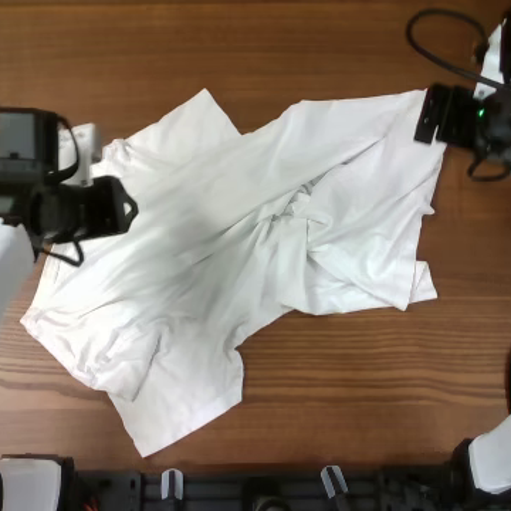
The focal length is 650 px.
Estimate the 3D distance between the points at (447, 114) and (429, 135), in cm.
3.5
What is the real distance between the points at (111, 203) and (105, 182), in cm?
2.4
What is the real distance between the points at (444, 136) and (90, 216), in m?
0.402
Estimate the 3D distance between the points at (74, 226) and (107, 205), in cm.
4.7
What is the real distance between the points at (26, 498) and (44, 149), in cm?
33.2
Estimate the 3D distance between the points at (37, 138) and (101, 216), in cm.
12.7
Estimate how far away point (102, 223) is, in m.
0.720
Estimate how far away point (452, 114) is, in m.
0.722
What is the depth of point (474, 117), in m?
0.700
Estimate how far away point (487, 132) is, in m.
0.679
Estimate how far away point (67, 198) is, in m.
0.673
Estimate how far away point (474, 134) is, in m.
0.705
